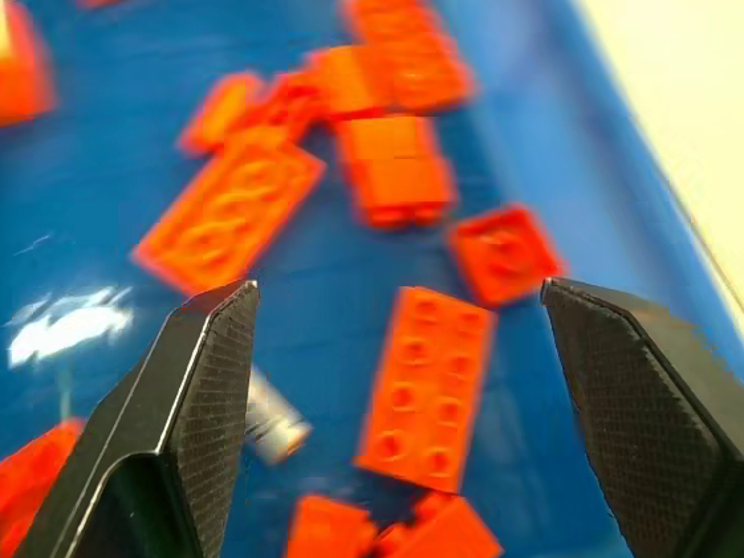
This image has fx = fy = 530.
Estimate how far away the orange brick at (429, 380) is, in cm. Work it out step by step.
Actual size ~ 5.6 cm
Opposite edges: (406, 480), (450, 297)
Apparent size = sqrt((450 - 406)**2 + (480 - 297)**2) = 188 px
Distance = focal length * actual size / apparent size = 530 * 5.6 / 188 = 15.8 cm
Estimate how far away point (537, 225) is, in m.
0.180
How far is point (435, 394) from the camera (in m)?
0.154
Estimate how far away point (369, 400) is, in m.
0.158
